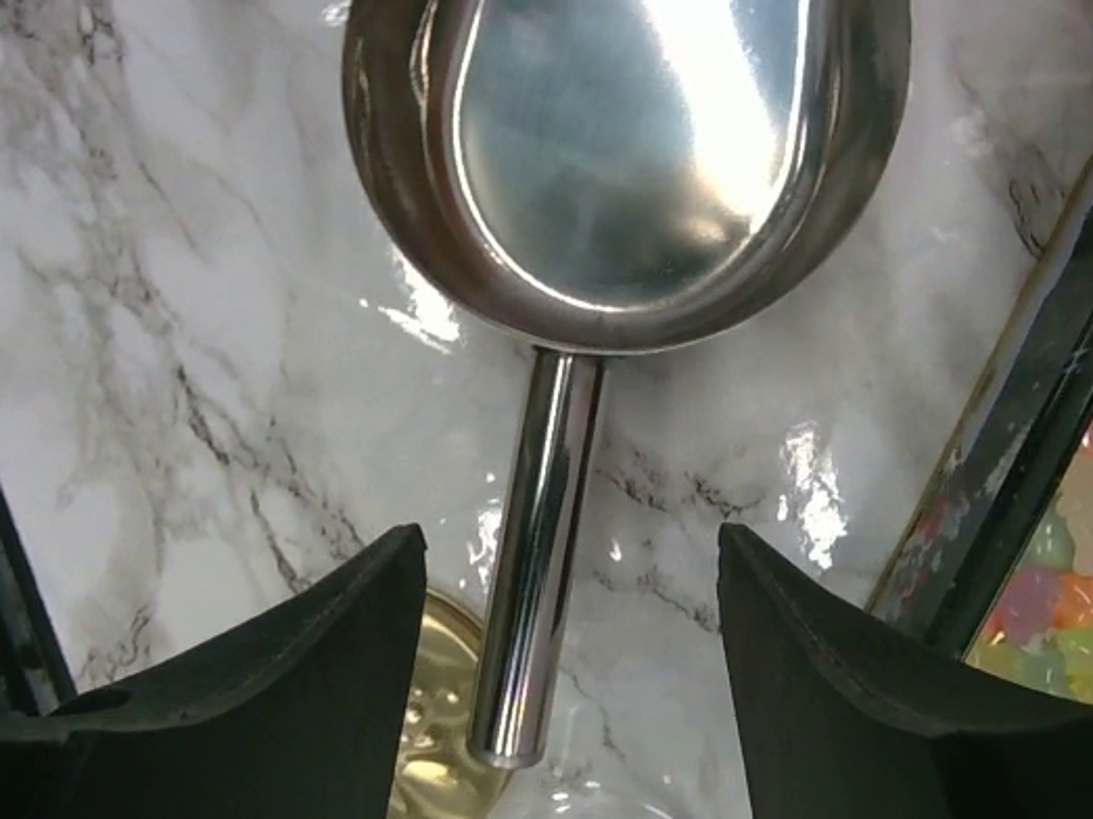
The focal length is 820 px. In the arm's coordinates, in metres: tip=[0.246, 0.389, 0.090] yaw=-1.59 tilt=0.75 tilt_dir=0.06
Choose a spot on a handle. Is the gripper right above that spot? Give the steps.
Handle: pixel (561, 420)
Where the gripper would land: (586, 504)
Gap right in the image ≈ -0.004 m
Gap up in the image ≈ 0.020 m
Image right, in the arm's axes = (cos(yaw), sin(yaw)) = (cos(-1.59), sin(-1.59)) = (-0.019, -1.000)
Image up, in the arm's axes = (-sin(yaw), cos(yaw)) = (1.000, -0.019)
Move = gap right × image right + gap up × image up = -0.004 × (-0.019, -1.000) + 0.020 × (1.000, -0.019) = (0.020, 0.004) m
Target = tip + move = (0.246, 0.389) + (0.020, 0.004) = (0.266, 0.393) m
Length of the move = √(0.020² + 0.004²) = 0.02040 m
Lined up (within 0.02 m)? 0.02040 ≥ 0.02, so no
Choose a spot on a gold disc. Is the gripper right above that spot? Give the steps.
Gold disc: pixel (444, 792)
Where the gripper would land: (586, 504)
Gap right in the image ≈ -0.045 m
Gap up in the image ≈ -0.090 m
Image right, in the arm's axes = (cos(yaw), sin(yaw)) = (cos(-1.59), sin(-1.59)) = (-0.019, -1.000)
Image up, in the arm's axes = (-sin(yaw), cos(yaw)) = (1.000, -0.019)
Move = gap right × image right + gap up × image up = -0.045 × (-0.019, -1.000) + (-0.090) × (1.000, -0.019) = (-0.089, 0.047) m
Target = tip + move = (0.246, 0.389) + (-0.089, 0.047) = (0.157, 0.436) m
Length of the move = √((-0.089)² + 0.047²) = 0.101 m
Lined up (within 0.02 m)? 0.101 ≥ 0.02, so no
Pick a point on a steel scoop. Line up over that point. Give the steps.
Steel scoop: pixel (621, 130)
Where the gripper would land: (586, 504)
Gap right in the image ≈ 0.007 m
Gap up in the image ≈ 0.089 m
Image right, in the arm's axes = (cos(yaw), sin(yaw)) = (cos(-1.59), sin(-1.59)) = (-0.019, -1.000)
Image up, in the arm's axes = (-sin(yaw), cos(yaw)) = (1.000, -0.019)
Move = gap right × image right + gap up × image up = 0.007 × (-0.019, -1.000) + 0.089 × (1.000, -0.019) = (0.089, -0.009) m
Target = tip + move = (0.246, 0.389) + (0.089, -0.009) = (0.335, 0.380) m
Length of the move = √(0.089² + (-0.009)²) = 0.089 m
Lined up already (within 0.02 m)? 0.089 ≥ 0.02, so no
